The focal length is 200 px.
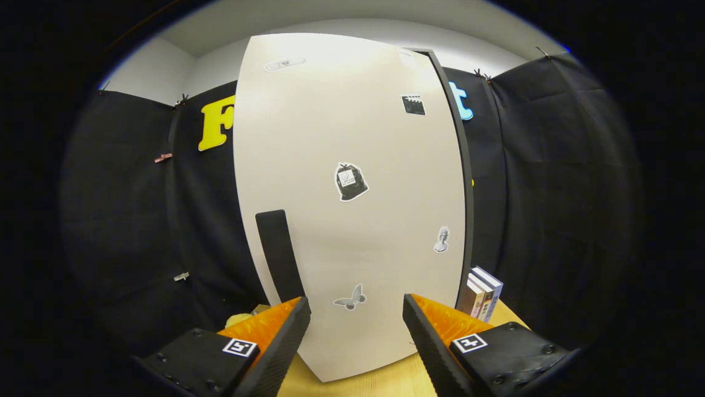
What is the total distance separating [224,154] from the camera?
30.47 inches

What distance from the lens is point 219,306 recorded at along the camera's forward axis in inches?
27.90

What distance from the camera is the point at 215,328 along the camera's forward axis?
68.6 cm

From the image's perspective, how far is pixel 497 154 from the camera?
831mm

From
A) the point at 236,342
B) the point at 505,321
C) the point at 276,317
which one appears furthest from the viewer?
the point at 505,321

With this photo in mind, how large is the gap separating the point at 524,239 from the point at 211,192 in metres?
1.559

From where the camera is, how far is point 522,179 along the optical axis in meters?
0.766

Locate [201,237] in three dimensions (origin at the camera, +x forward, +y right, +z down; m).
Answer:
(0.728, -0.701, 0.191)

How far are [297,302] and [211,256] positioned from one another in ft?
2.850

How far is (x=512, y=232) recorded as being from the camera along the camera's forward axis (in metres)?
0.815

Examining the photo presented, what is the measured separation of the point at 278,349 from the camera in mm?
73

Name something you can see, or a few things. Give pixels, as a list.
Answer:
- pale bust (442, 239)
- butterfly (352, 301)
- tabletop (374, 394)
- dark oblong handle (278, 255)
- shoe cabinet door (350, 199)
- clapperboard (413, 104)

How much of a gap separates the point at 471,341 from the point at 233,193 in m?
0.919

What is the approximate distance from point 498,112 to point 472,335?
4.083 feet

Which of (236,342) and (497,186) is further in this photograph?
(497,186)

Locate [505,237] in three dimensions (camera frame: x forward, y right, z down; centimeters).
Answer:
(84.8, 83.1, 22.4)

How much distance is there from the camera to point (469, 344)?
0.059m

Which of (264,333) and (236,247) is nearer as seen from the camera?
(264,333)
